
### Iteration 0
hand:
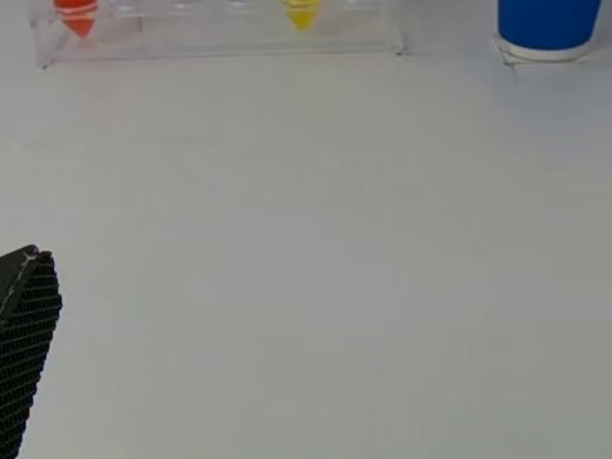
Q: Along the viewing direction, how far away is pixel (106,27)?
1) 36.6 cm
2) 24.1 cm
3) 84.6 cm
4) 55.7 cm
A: 4
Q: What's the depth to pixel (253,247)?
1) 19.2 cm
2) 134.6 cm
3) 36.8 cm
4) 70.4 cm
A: 3
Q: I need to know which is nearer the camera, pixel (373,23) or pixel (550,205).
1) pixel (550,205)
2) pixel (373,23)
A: 1

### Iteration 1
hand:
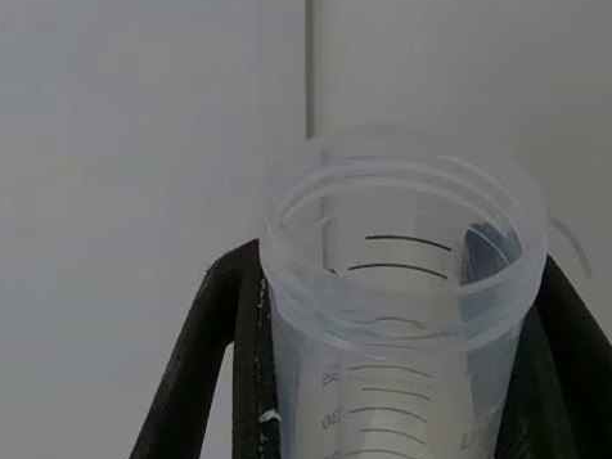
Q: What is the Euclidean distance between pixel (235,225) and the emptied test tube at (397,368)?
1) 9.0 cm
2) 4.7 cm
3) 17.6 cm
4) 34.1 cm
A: 3
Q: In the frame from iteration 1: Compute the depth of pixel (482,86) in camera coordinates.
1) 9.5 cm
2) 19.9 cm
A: 2
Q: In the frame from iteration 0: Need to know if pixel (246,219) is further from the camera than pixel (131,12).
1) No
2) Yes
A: 1
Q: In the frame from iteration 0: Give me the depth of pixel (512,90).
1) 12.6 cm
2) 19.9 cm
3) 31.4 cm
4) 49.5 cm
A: 4
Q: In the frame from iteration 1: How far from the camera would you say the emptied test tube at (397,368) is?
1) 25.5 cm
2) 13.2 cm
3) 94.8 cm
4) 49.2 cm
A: 2
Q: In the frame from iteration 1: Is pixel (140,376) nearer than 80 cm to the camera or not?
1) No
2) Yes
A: 2
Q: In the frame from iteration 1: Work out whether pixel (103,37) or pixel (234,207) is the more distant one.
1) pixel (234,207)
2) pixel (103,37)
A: 1
